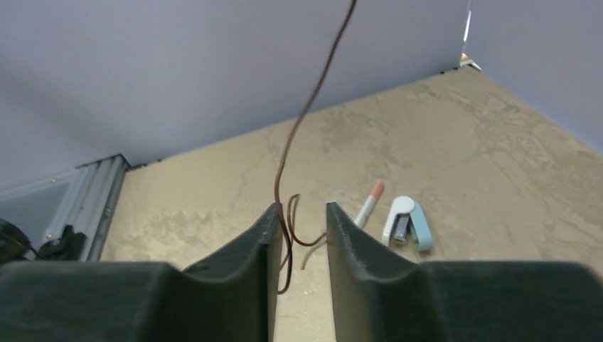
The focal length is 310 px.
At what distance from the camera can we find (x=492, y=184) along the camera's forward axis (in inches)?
15.77

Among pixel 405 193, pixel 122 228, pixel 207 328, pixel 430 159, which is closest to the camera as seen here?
pixel 207 328

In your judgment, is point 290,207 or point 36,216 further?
point 36,216

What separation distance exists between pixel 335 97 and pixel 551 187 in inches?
15.59

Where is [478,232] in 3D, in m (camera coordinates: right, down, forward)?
(0.201, 0.066, 0.359)

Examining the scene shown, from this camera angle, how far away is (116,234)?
480mm

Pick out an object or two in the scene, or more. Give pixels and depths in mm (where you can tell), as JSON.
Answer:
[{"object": "stapler", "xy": [409, 223], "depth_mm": 371}, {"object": "pen", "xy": [370, 204], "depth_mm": 410}, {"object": "brown cable", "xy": [306, 111]}]

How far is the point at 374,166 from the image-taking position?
1.533 ft

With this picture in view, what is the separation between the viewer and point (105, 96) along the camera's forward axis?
0.535 m

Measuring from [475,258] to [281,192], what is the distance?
0.879 ft

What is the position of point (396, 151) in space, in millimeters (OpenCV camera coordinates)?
(139, -38, 481)

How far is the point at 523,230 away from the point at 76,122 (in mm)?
715

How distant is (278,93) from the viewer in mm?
606

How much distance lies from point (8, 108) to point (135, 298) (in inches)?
27.23

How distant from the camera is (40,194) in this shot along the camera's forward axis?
585 millimetres

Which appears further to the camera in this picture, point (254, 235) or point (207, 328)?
point (254, 235)

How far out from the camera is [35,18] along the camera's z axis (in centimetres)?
44.1

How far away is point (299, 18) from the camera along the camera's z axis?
524mm
